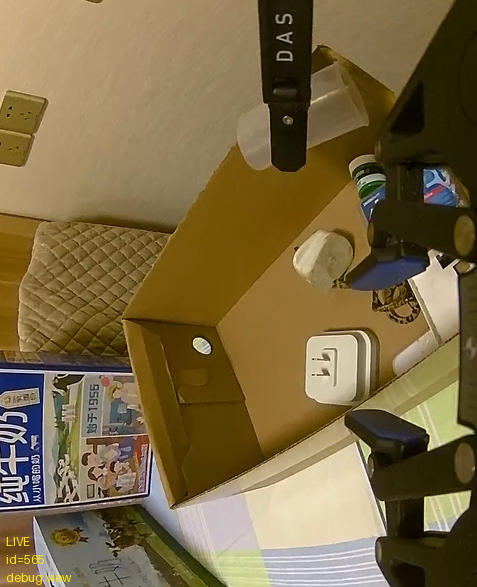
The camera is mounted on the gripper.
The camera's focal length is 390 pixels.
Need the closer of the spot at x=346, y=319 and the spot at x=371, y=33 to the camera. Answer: The spot at x=346, y=319.
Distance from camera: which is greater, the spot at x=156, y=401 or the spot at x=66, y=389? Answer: The spot at x=66, y=389.
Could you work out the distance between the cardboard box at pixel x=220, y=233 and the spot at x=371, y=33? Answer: About 0.653 m.
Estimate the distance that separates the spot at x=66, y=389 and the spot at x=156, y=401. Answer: About 0.206 m.
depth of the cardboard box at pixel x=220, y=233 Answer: About 0.366 m.
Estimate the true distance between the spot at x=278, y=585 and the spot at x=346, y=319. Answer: About 0.309 m.
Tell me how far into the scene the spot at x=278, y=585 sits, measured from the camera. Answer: About 0.347 m.
